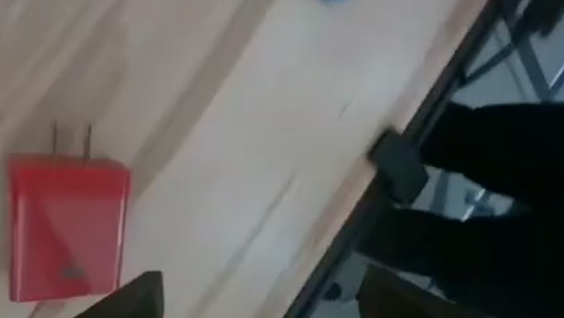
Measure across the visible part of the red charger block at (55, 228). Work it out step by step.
Actual size ≈ 4.4 cm
Edges: (11, 228), (122, 228)
Size in pixels = 122 - 11 = 111 px
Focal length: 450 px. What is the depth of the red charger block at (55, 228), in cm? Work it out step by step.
Distance = focal length · actual size / size in pixels = 450 · 4.4 / 111 = 17.8 cm
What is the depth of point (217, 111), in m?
0.232
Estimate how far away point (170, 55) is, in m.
0.211
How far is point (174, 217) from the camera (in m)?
0.237
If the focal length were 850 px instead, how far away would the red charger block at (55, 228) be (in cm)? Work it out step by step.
Distance = focal length · actual size / size in pixels = 850 · 4.4 / 111 = 33.7 cm
